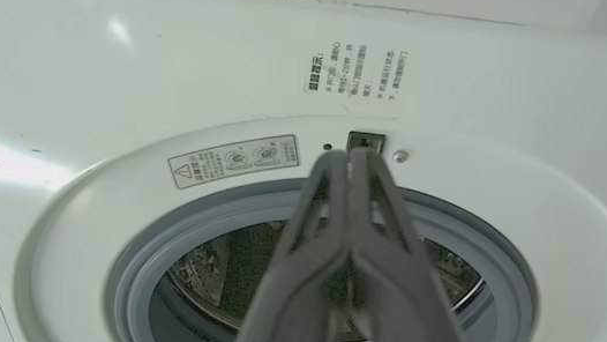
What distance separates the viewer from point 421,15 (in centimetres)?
26.4

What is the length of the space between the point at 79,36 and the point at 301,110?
11.5 centimetres

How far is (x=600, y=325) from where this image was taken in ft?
1.502

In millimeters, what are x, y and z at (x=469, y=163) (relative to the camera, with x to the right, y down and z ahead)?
(102, -5, 345)

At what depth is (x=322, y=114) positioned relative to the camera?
0.302 metres

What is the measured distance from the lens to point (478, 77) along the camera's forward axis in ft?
0.926

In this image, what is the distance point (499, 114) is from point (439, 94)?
36 millimetres

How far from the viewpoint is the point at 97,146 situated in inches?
12.83

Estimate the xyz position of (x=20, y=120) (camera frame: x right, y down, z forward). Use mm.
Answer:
(-154, -28, 318)

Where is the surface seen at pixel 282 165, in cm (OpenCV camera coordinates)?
(-1.3, -0.4, 35.7)

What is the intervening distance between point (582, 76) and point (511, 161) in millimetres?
75

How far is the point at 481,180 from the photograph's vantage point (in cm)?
35.7

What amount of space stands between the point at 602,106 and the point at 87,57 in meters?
0.268

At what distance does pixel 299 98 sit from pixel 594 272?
0.898ft

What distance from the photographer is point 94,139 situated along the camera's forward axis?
1.059 ft

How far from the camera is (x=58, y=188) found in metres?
0.351

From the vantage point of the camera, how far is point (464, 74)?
28.2cm
